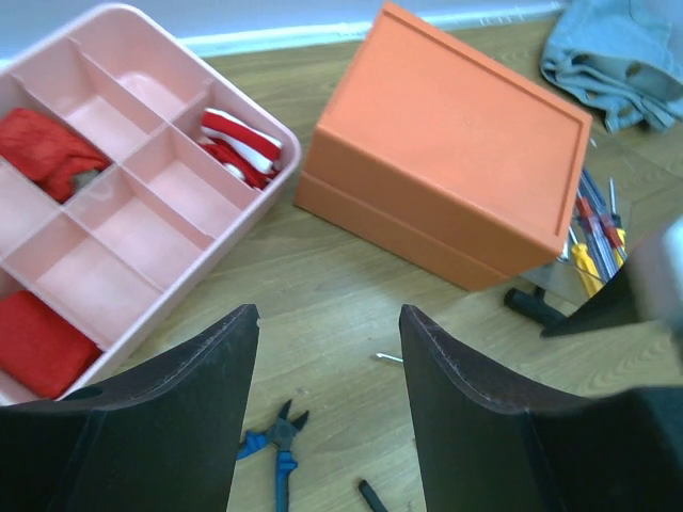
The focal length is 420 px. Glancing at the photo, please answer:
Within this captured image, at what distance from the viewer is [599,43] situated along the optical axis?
0.638 m

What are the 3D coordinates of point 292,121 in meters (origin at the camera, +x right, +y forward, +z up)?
(-0.061, 0.494, 0.166)

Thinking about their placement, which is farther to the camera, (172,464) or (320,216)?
(320,216)

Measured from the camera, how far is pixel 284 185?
1.318 feet

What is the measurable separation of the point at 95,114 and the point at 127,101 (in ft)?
0.186

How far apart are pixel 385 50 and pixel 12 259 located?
35.5 cm

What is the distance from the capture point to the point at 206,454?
3.74 inches

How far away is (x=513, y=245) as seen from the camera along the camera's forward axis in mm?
361

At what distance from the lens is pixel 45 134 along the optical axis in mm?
345

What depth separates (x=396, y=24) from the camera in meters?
0.382

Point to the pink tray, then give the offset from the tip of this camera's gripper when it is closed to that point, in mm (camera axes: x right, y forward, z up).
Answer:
(139, 229), offset (-197, 264, 50)

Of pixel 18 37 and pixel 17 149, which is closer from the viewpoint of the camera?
pixel 17 149

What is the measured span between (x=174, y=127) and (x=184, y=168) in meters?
0.065

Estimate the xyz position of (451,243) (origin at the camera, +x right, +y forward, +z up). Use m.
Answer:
(0.102, 0.398, 0.017)

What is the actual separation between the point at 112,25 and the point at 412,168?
12.67 inches

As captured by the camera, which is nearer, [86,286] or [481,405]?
[481,405]

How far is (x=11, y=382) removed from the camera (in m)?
0.307

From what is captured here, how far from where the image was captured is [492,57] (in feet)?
1.994
